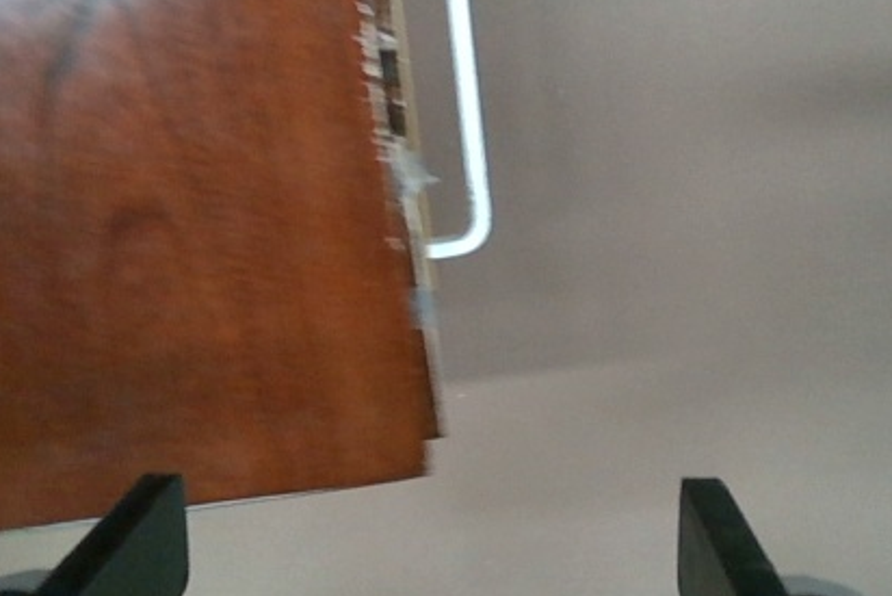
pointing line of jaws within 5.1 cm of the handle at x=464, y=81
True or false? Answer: false
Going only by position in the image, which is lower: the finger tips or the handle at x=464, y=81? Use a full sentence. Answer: In the image, the finger tips appear lower than the handle at x=464, y=81.
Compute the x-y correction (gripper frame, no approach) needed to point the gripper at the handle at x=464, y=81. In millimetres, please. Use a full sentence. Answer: The sideways and vertical offset from the gripper's axis to the handle at x=464, y=81 is 4 mm to the left and 110 mm up.
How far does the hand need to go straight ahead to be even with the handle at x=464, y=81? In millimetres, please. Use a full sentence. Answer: In the gripper's forward direction, the gap from the tips to the handle at x=464, y=81 measures 399 mm.
